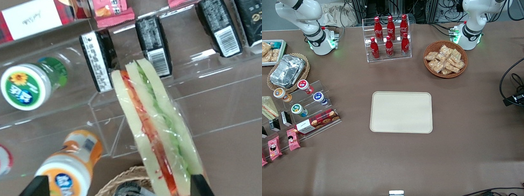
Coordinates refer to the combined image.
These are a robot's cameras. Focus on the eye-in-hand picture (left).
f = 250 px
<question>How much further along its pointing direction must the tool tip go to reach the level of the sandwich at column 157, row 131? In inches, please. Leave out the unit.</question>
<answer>3.2</answer>
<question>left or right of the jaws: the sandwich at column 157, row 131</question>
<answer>right</answer>
